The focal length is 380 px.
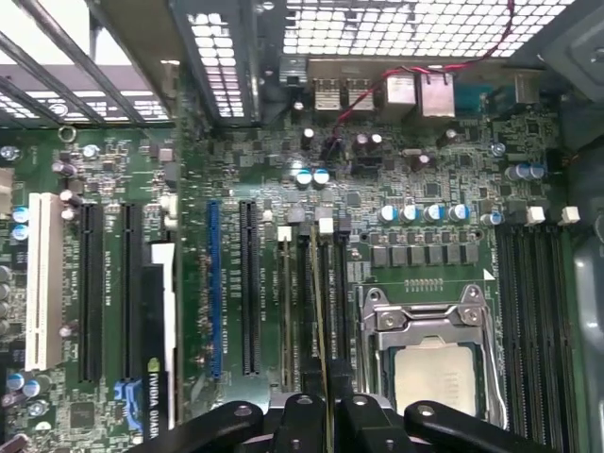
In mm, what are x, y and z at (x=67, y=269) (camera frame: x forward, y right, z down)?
(193, -121, 19)

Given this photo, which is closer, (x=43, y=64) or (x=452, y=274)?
(x=43, y=64)

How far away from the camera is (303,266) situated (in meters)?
0.202

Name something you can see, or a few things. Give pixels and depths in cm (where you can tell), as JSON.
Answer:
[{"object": "ram", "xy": [320, 330]}, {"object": "CPU socket", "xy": [429, 363], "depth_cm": 19.7}]

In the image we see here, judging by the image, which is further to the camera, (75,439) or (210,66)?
(75,439)

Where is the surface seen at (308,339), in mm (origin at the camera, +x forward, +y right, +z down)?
(199, 4, 57)

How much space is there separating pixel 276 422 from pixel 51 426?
0.152 m

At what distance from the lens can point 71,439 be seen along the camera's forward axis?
0.187 metres

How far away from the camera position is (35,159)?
19.7cm

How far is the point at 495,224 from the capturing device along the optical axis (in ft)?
0.676

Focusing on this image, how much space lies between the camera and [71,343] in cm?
19.1

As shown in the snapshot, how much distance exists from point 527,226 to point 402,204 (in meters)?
0.069

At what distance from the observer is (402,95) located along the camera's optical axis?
0.187 metres

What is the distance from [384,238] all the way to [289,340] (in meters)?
0.076

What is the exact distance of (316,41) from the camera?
0.164 meters

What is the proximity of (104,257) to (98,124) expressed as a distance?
2.80 inches

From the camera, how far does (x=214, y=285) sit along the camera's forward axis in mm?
193

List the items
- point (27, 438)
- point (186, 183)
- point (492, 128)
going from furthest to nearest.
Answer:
1. point (492, 128)
2. point (27, 438)
3. point (186, 183)
